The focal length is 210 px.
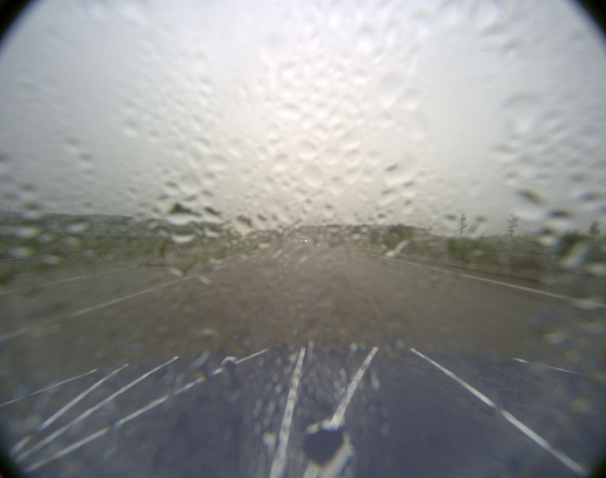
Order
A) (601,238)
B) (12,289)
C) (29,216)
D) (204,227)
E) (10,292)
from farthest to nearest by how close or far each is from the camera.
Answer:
(204,227)
(601,238)
(29,216)
(12,289)
(10,292)

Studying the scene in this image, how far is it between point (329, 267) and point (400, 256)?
662 centimetres

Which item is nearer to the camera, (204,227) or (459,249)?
(459,249)

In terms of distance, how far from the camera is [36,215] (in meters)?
19.2

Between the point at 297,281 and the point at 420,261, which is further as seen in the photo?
the point at 420,261

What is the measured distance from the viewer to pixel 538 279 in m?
6.56

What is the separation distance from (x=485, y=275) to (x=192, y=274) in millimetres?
13077

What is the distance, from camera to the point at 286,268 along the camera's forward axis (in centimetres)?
1245

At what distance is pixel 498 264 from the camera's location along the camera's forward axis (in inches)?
314

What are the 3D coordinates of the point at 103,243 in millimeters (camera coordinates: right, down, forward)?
(-23585, 223, 25024)

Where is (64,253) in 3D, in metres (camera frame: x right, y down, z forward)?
(-21.31, 1.11, 18.95)

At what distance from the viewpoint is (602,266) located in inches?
216

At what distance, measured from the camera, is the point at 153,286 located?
8.39 metres

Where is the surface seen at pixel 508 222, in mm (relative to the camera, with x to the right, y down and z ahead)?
(31921, -3005, 33238)

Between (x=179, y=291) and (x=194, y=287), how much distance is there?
586 mm

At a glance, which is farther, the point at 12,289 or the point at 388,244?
the point at 388,244

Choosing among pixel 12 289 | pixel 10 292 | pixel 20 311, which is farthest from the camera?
pixel 12 289

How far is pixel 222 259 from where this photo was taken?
19.2 m

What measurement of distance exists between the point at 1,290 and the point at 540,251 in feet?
65.3

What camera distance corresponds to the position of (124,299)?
6.52 metres

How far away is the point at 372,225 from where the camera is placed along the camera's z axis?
3.11 m

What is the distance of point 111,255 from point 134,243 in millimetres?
10695

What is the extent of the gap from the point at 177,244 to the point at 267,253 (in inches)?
931
